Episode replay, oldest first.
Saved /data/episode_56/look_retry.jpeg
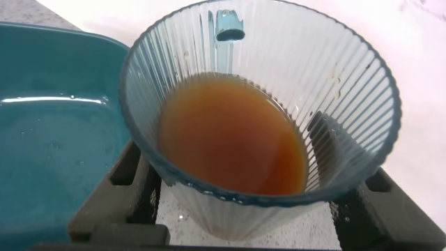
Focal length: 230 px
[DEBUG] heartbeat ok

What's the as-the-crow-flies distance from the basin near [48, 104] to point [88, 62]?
7.4 centimeters.
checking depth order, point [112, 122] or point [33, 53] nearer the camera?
Point [33, 53].
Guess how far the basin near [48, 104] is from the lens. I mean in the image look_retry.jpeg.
26.3 centimeters.
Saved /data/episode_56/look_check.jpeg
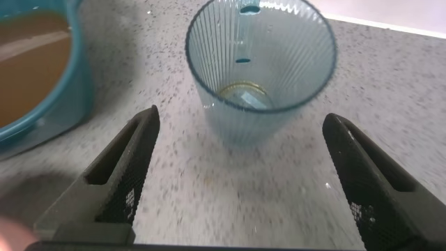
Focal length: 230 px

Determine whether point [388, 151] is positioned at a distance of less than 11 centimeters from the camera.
Nope.
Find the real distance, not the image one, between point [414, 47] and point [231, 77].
21.7 centimeters.
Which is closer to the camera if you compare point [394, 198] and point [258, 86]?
Point [394, 198].
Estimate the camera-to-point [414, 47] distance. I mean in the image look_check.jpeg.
25.5 centimeters.
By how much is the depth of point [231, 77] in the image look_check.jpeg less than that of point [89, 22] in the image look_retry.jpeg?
9.5 centimeters.
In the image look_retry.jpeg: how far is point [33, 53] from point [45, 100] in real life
5.9 centimeters.
